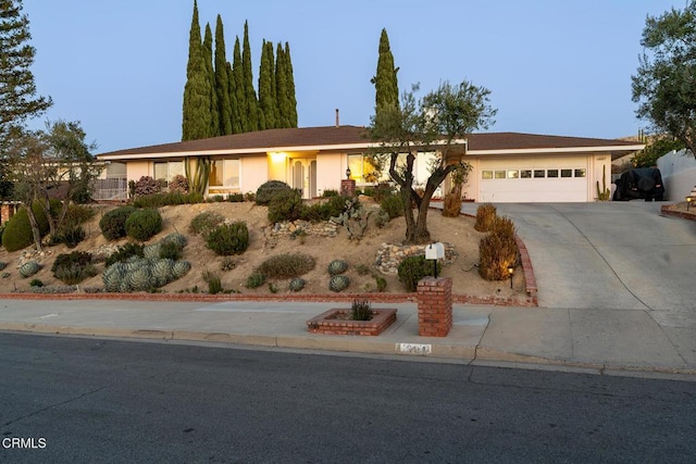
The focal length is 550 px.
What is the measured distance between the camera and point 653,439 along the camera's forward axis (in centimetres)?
483

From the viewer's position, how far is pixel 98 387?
7.09 metres

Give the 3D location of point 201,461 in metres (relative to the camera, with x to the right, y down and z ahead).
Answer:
(-1.23, 1.93, 4.60)

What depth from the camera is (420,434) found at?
5066 mm

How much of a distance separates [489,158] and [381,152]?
13674 millimetres

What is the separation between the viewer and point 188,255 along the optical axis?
61.3 feet

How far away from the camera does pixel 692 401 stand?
588 cm

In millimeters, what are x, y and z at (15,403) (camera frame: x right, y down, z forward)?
(-3889, 2011, 6418)

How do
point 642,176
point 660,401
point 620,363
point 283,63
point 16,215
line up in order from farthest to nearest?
point 283,63
point 642,176
point 16,215
point 620,363
point 660,401

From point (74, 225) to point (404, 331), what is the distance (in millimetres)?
18438

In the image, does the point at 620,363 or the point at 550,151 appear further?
the point at 550,151

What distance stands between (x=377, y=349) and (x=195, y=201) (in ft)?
55.4

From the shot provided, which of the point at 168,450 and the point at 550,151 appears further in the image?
the point at 550,151

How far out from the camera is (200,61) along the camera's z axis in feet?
136

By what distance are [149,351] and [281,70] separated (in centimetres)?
4296

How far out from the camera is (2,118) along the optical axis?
30.7 meters

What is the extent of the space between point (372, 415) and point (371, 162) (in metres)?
11.4

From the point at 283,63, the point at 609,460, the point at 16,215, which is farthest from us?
the point at 283,63

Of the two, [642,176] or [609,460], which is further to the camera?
[642,176]

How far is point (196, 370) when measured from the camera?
788 centimetres

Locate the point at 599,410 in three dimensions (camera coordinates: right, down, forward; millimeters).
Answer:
(2588, 1833, 5637)

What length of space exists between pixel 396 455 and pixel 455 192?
15.1 metres

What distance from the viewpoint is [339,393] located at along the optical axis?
253 inches
